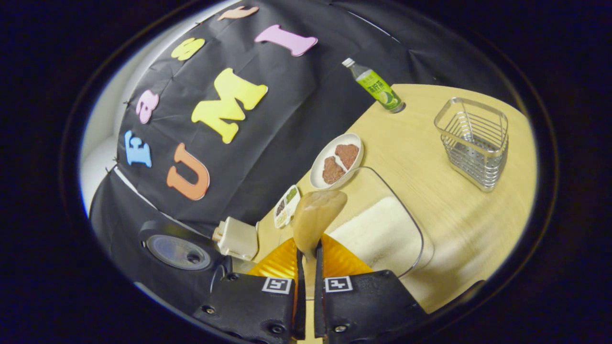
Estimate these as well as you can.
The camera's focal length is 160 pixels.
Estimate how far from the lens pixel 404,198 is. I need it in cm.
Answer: 22.2 cm
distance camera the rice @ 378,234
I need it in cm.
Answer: 20.7 cm
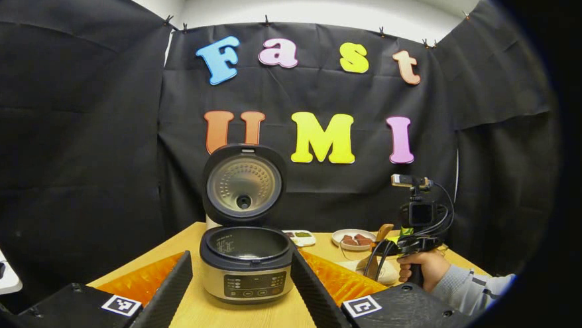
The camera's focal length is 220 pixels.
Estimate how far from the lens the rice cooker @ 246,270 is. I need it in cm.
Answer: 35.5 cm
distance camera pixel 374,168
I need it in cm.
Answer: 106.4 cm
